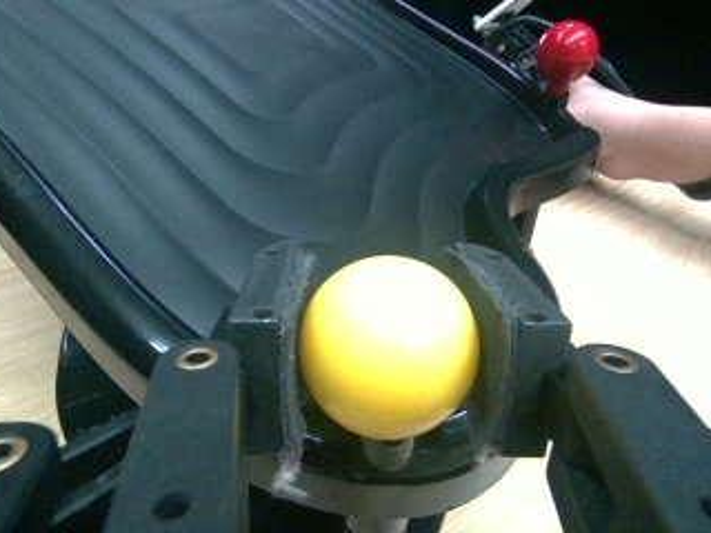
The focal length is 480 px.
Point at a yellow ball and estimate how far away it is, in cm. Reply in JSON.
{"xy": [389, 338], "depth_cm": 8.0}
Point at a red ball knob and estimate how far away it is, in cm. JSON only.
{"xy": [567, 49], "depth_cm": 28.5}
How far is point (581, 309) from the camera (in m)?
0.30
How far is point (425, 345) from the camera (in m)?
0.08
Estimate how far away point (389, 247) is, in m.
0.17
